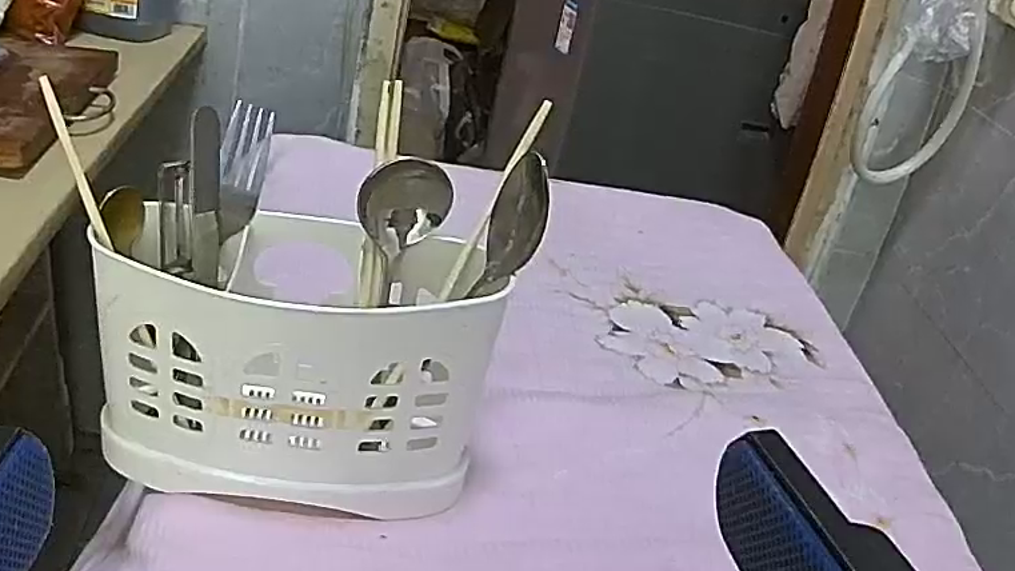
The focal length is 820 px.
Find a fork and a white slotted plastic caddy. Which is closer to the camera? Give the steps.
Fork: pixel (247, 144), depth ~ 39.4 cm
White slotted plastic caddy: pixel (350, 408), depth ~ 35.3 cm
Compare the depths: 35.3 < 39.4
Closer: white slotted plastic caddy
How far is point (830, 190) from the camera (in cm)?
114.0
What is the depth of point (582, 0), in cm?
143.3
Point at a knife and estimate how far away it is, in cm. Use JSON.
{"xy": [202, 228], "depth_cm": 37.1}
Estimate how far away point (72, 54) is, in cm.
79.4
